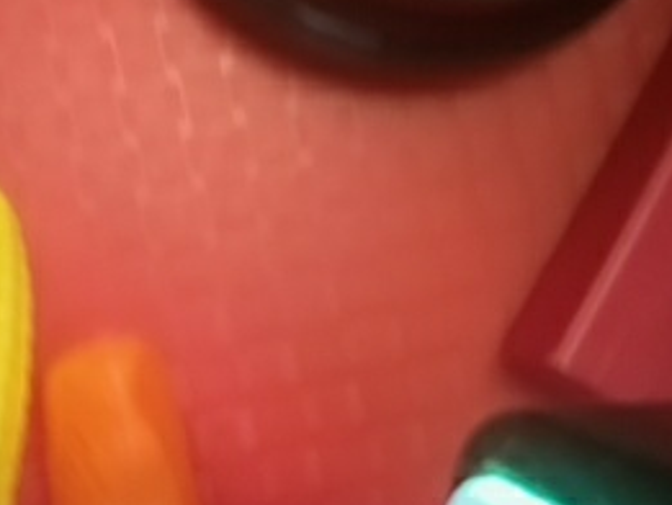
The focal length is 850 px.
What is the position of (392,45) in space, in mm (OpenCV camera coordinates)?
(8, -28, 119)

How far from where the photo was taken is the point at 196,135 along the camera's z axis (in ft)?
0.398

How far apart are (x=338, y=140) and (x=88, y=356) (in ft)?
0.174

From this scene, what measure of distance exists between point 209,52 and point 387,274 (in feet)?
0.136

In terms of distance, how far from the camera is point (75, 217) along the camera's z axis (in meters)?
0.116

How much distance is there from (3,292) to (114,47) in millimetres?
42

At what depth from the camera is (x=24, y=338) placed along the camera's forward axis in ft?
0.321

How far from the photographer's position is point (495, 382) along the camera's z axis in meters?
0.133

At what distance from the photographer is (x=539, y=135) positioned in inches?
5.42

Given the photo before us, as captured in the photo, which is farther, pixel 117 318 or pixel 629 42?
pixel 629 42

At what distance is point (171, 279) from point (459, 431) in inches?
1.89

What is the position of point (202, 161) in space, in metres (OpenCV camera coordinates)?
(-0.019, -0.013, 0.121)

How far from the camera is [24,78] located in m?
0.114

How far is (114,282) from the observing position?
117mm

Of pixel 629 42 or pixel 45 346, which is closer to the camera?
pixel 45 346

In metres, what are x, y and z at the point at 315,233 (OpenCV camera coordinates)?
(-0.003, -0.003, 0.126)

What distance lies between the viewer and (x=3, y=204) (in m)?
0.100

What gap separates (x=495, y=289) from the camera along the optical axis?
134 mm
